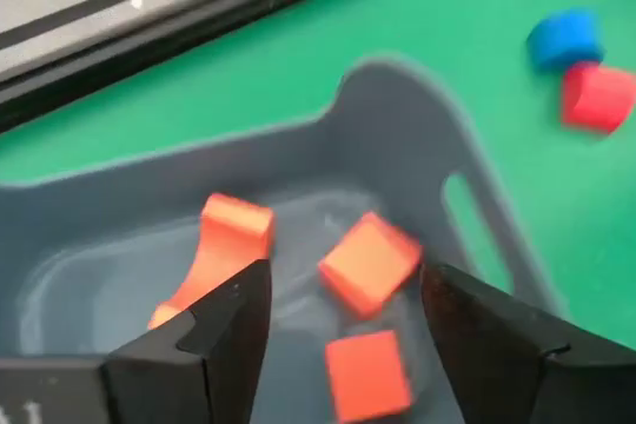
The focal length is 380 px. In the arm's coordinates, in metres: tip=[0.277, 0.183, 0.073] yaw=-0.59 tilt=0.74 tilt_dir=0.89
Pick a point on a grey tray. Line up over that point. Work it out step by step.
Grey tray: pixel (423, 130)
Spot straight below the gripper: (319, 317)
Gap right in the picture ≈ 0.033 m
Gap up in the picture ≈ 0.058 m
Picture right, in the arm's axes = (cos(yaw), sin(yaw)) = (cos(-0.59), sin(-0.59)) = (0.831, -0.556)
Picture up, in the arm's axes = (-sin(yaw), cos(yaw)) = (0.556, 0.831)
Move = gap right × picture right + gap up × picture up = 0.033 × (0.831, -0.556) + 0.058 × (0.556, 0.831) = (0.060, 0.030) m
New position = tip + move = (0.277, 0.183) + (0.060, 0.030) = (0.337, 0.213) m
Distance to move = √(0.060² + 0.030²) = 0.067 m
Lined up to begin with (within 0.02 m)? 0.067 ≥ 0.02, so no
